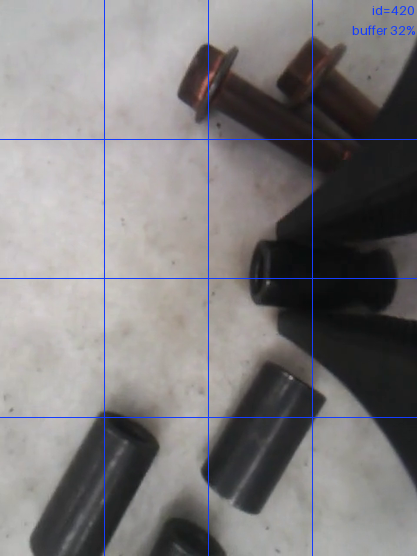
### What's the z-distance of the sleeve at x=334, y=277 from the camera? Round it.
11 centimetres.

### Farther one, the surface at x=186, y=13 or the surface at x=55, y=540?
The surface at x=186, y=13.

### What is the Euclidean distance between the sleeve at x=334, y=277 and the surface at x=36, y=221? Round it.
8 centimetres.

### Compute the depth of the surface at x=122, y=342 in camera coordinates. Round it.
12 centimetres.

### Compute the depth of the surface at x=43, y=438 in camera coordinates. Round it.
11 centimetres.

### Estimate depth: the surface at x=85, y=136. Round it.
12 centimetres.

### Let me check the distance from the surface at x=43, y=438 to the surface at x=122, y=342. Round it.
3 centimetres.

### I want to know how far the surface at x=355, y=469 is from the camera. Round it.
12 centimetres.

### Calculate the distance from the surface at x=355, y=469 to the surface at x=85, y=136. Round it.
12 centimetres.

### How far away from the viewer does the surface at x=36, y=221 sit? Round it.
12 centimetres.

